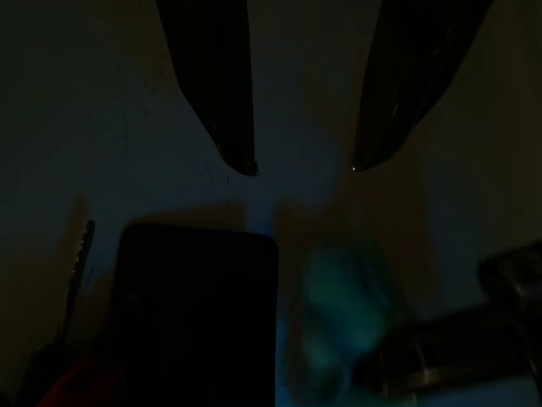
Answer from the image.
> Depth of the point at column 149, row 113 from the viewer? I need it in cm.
20.5
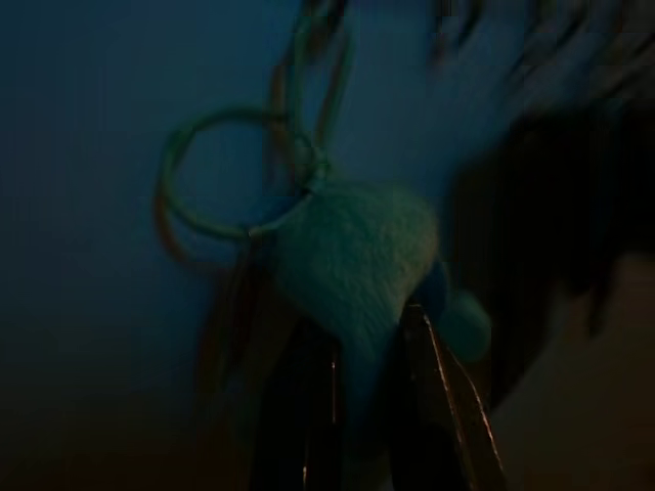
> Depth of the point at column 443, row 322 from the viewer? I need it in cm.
10.3
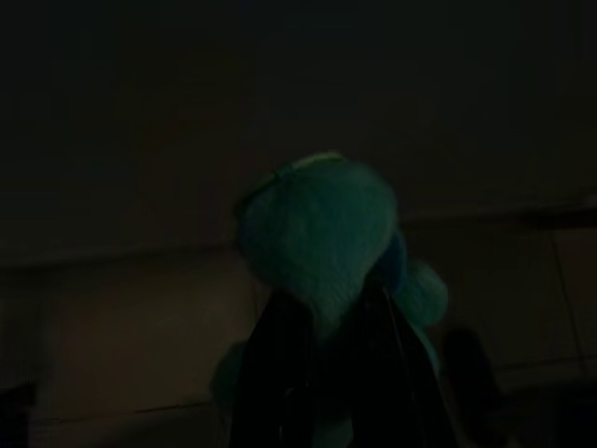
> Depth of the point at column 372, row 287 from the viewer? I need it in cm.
8.1
